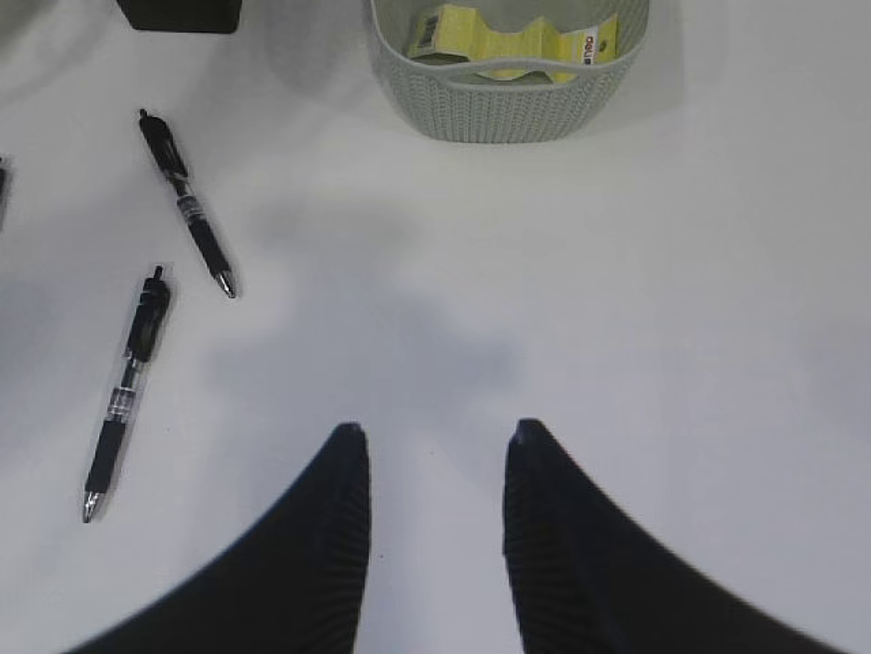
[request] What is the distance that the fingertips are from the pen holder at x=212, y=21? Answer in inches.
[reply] Measured from the fingertips, the pen holder at x=212, y=21 is 16.7 inches away.
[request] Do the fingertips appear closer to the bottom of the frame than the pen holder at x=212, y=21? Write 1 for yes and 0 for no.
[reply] 1.
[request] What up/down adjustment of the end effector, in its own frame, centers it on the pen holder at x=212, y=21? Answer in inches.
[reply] The up/down move of the end effector in its own frame that lines it up with the pen holder at x=212, y=21 is 2.2 inches up.
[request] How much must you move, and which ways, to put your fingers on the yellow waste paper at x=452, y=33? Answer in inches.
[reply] Seen from the gripper's frame, the fingertips reach the yellow waste paper by moving 0.8 inches to the right, 2.0 inches up and 14.6 inches forward.
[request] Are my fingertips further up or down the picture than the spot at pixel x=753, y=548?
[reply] In the picture, the fingertips appear further up.
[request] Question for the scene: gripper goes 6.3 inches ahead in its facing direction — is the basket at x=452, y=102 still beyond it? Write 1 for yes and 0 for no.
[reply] 1
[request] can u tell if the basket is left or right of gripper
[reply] The lateral correction needed for the basket is to the right.
